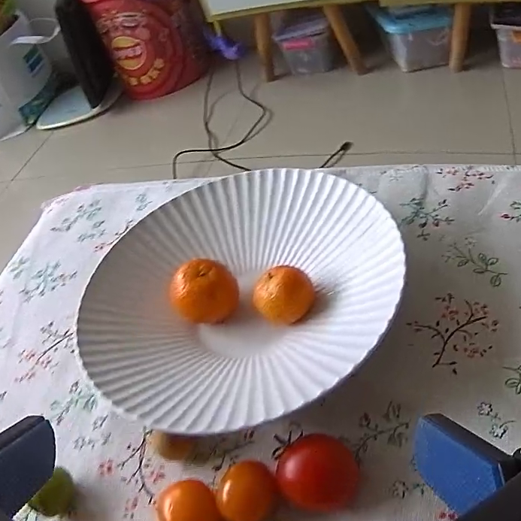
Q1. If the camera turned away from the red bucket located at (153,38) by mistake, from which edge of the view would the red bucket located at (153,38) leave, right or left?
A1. left

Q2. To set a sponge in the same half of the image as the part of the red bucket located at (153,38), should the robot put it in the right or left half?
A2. left

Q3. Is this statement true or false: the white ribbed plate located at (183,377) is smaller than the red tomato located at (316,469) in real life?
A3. false

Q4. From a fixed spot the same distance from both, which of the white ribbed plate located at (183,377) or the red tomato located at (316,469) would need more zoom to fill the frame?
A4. the red tomato

